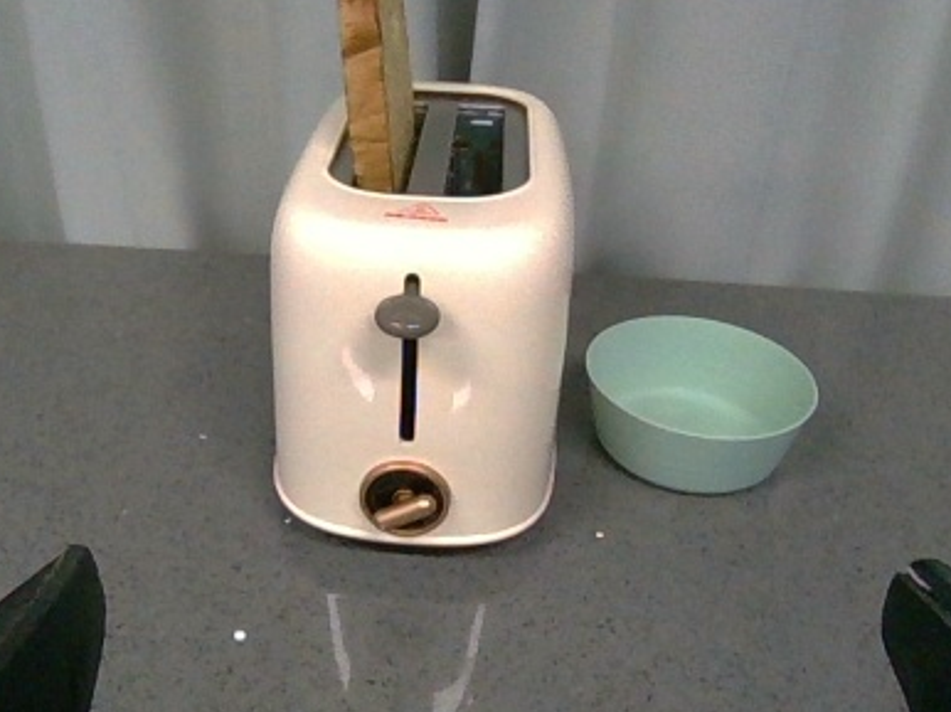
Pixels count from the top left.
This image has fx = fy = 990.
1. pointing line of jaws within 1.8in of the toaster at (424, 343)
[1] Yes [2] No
2
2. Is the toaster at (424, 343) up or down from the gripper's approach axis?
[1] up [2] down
2
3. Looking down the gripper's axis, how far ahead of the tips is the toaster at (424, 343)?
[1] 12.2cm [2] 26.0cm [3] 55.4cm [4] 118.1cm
2
